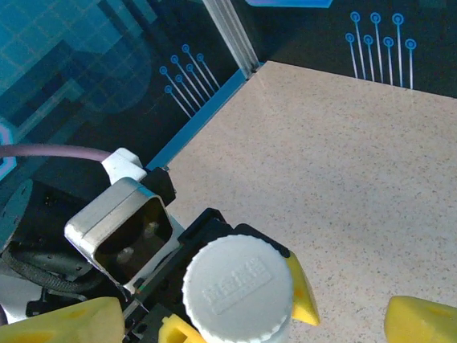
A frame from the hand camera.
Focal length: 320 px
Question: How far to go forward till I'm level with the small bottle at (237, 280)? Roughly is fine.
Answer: 22 mm

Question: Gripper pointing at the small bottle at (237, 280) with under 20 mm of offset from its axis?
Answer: Yes

